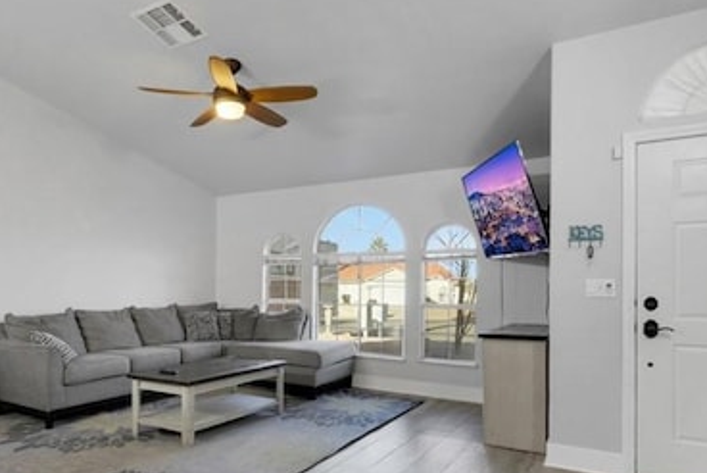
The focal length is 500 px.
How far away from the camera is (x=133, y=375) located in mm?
3605

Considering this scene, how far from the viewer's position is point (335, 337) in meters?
6.18

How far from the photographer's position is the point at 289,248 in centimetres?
650

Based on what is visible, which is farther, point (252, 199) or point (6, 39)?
point (252, 199)

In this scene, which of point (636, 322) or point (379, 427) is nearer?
point (636, 322)

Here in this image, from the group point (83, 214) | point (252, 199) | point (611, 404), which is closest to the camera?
point (611, 404)

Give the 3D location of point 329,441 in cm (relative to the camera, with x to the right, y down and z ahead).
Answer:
(-19, 153, 355)

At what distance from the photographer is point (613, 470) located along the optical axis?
3.15 meters

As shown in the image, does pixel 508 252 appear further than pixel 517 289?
No

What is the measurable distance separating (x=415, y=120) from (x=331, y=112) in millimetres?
758

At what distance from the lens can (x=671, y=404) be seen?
315 cm

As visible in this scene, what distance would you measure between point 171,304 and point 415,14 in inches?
172

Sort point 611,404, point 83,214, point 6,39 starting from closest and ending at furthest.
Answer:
1. point 611,404
2. point 6,39
3. point 83,214

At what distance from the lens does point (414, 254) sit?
569cm

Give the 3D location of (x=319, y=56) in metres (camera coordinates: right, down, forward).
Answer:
(-0.29, -1.33, 3.91)

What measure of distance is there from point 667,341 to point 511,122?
2205mm

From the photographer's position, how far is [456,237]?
557cm

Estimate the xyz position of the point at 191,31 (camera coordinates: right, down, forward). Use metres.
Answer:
(-1.23, -1.49, 3.72)

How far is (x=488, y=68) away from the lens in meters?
3.92

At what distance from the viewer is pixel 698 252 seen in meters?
3.20

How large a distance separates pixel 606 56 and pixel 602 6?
0.31 meters

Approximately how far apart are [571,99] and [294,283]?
3.93 metres

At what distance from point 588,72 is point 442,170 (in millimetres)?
2187
